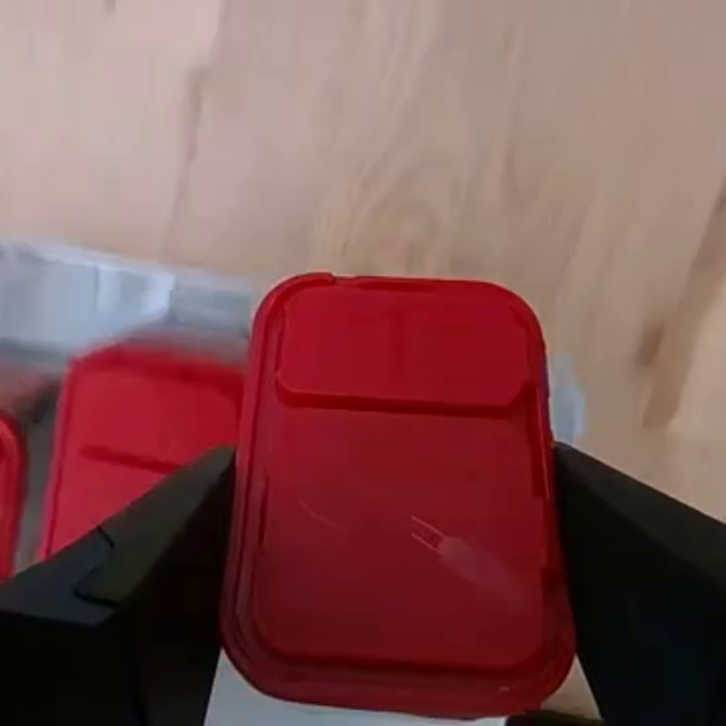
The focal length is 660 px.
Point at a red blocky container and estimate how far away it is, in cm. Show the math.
Pixel: (398, 608)
Endpoints: (236, 489), (552, 504)
Size in the image = sqrt((552 - 236)^2 + (504 - 489)^2) = 316 px
True size ≈ 4.4 cm
Distance from the camera = focal length * true size / size in the image = 660 * 4.4 / 316 = 9.2 cm
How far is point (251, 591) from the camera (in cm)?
8.6
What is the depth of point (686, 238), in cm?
24.3
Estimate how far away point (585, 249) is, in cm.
24.2
